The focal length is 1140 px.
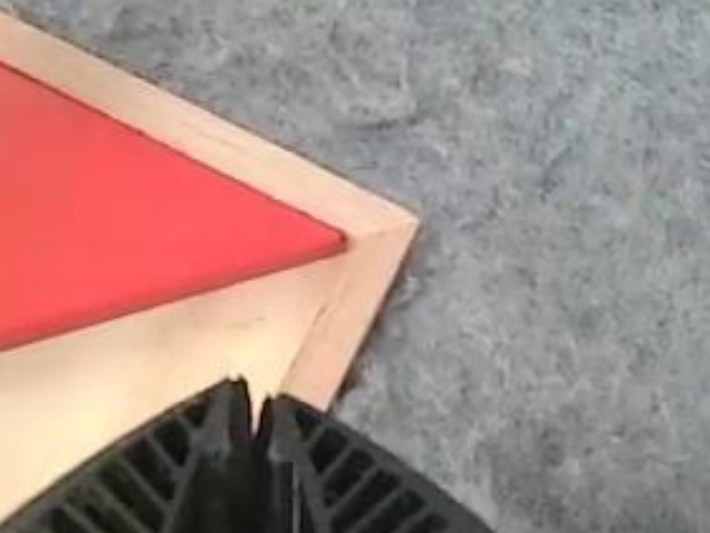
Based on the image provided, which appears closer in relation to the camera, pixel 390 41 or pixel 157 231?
pixel 157 231

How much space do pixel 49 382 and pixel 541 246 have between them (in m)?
0.099

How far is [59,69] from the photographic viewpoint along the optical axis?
223mm

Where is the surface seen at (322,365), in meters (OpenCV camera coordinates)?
(-0.006, 0.018, 0.209)

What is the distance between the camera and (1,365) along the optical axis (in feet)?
0.679

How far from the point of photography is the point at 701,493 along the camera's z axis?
215 mm

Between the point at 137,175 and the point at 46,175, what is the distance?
17 millimetres

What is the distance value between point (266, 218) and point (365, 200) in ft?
0.064

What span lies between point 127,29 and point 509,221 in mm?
89

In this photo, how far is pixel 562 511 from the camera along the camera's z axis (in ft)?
0.692

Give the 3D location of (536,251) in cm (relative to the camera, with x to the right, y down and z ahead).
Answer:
(3.7, -0.3, 23.0)

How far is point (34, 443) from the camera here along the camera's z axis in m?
0.203

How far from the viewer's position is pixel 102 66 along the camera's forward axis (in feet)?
0.734

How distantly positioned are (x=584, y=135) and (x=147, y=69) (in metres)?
0.093

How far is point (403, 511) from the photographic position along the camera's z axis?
11.0cm

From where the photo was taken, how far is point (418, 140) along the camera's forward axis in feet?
0.773

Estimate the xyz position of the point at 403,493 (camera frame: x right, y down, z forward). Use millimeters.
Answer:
(5, 22, 110)

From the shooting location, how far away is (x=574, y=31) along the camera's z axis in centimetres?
24.9

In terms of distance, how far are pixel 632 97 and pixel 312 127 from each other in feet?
0.229

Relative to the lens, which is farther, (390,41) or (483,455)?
(390,41)
